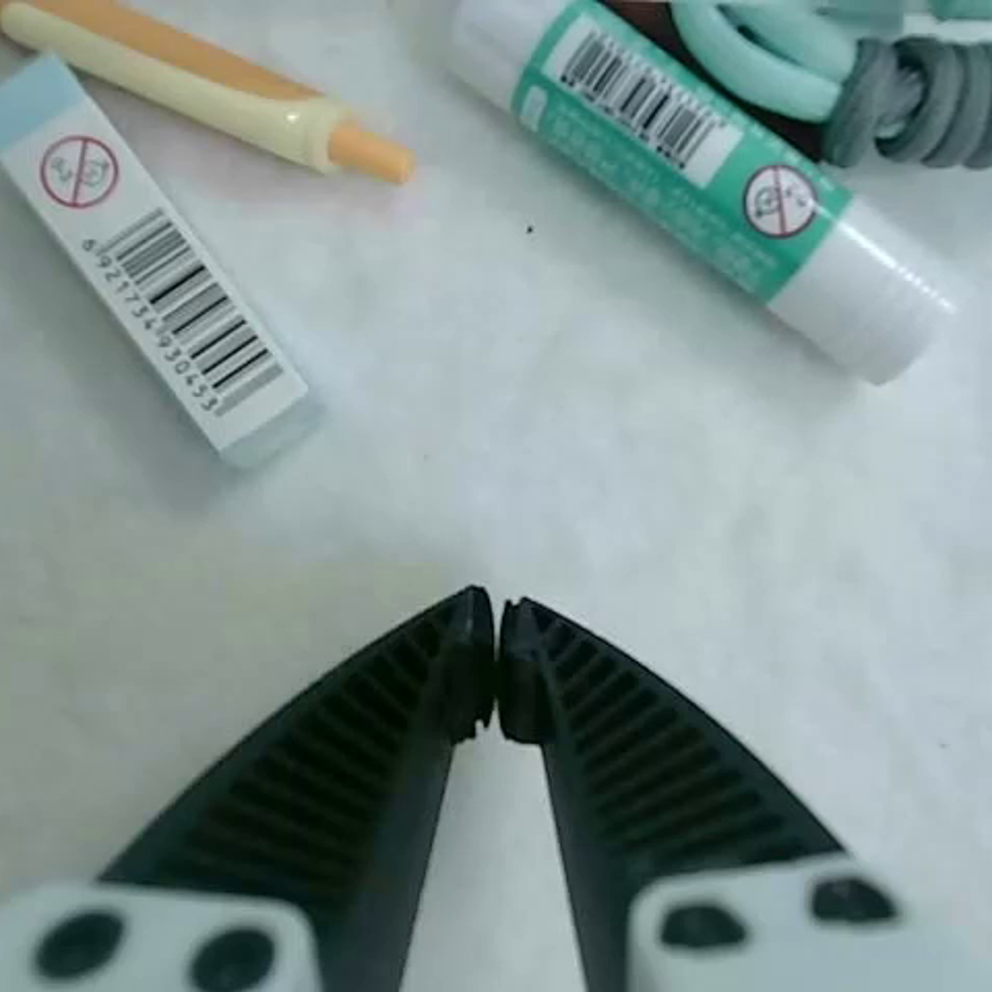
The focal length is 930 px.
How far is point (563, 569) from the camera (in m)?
0.14
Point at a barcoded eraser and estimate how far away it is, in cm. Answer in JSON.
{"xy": [143, 282], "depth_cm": 13.3}
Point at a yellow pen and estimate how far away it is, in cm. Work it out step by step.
Pixel: (191, 79)
Opposite edges: (176, 111), (206, 43)
Apparent size = √((206 - 176)² + (111 - 43)²) = 74 px
Real size ≈ 1.1 cm
Distance from the camera = focal length × real size / apparent size = 930 × 1.1 / 74 = 13.8 cm
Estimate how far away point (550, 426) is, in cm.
14.4
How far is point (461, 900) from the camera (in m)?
0.14
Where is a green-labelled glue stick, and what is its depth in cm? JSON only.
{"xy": [705, 174], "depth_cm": 13.1}
